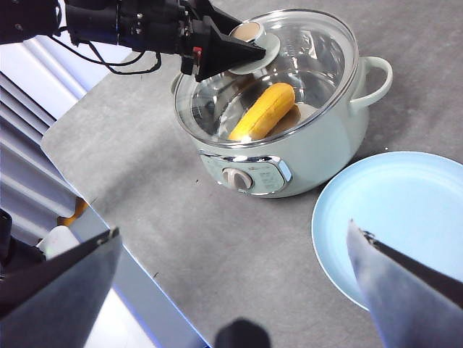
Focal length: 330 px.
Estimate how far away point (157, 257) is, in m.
0.48
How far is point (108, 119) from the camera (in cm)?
73.5
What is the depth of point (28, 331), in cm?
7.8
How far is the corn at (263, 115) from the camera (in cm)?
46.2
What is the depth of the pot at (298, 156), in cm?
39.6
